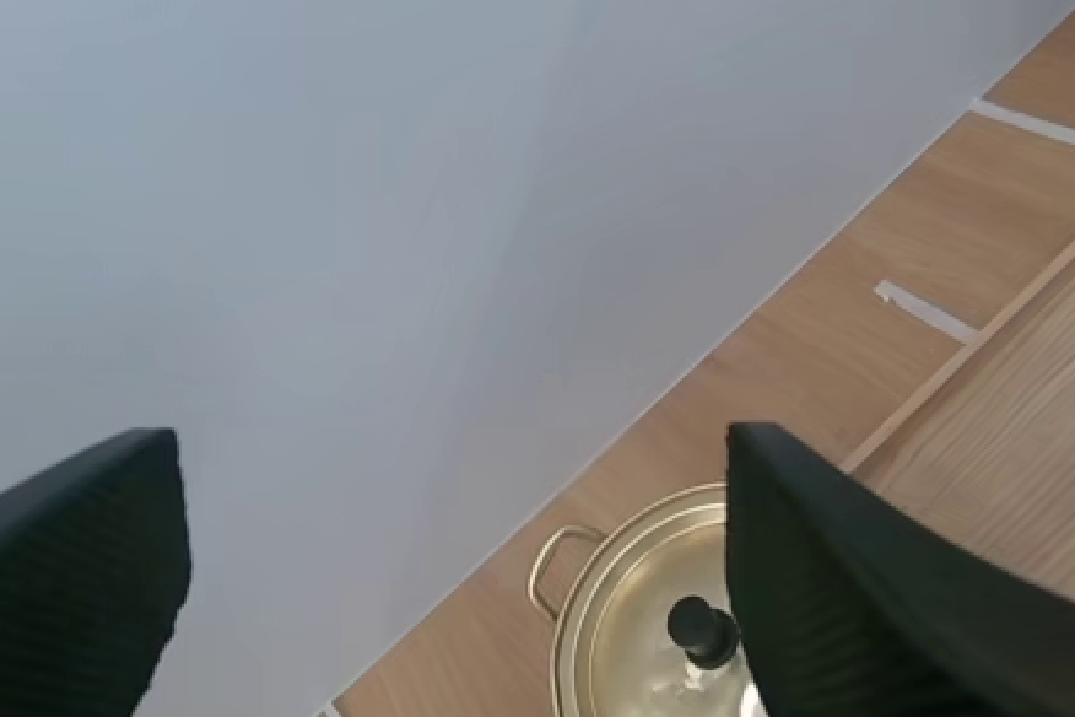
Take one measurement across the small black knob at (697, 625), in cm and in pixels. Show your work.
Real size ≈ 3.5 cm
Opposite edges: (675, 603), (731, 658)
Apparent size = √((731 − 675)² + (658 − 603)²) = 78 px
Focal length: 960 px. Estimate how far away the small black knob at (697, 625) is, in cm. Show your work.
Depth = focal length × real size ÷ apparent size = 960 × 3.5 ÷ 78 = 43.1 cm
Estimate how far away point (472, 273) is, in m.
0.541
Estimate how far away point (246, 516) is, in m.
0.531
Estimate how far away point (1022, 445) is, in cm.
50.2
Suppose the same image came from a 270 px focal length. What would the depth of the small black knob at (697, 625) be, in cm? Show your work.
Depth = focal length × real size ÷ apparent size = 270 × 3.5 ÷ 78 = 12.1 cm
